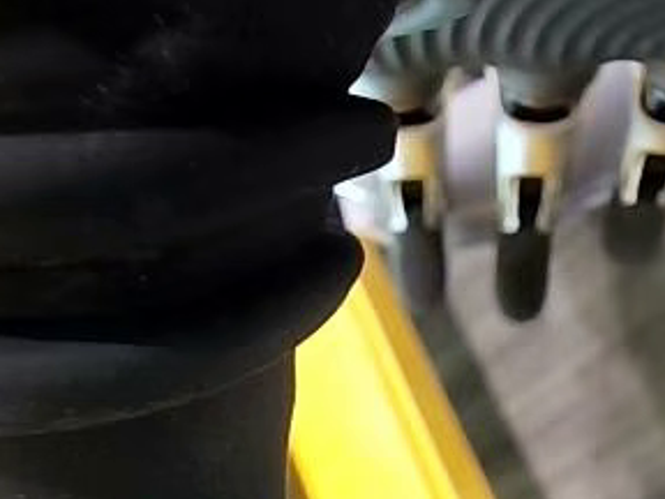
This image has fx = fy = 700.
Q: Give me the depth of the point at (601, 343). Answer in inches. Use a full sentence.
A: The distance from the camera to the point at (601, 343) is 22.9 inches.
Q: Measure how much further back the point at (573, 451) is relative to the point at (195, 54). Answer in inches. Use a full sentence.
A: The range offset of the point at (573, 451) beyond the point at (195, 54) is 21.0 inches.
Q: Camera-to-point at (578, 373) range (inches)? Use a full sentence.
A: The z-distance from the camera to the point at (578, 373) is 23.3 inches.
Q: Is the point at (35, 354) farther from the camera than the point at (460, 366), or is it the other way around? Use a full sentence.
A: Of the point at (35, 354) and the point at (460, 366), the one farther from the camera is the point at (460, 366).
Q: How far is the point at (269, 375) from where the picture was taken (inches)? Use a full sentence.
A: The distance between the lens and the point at (269, 375) is 2.5 inches.
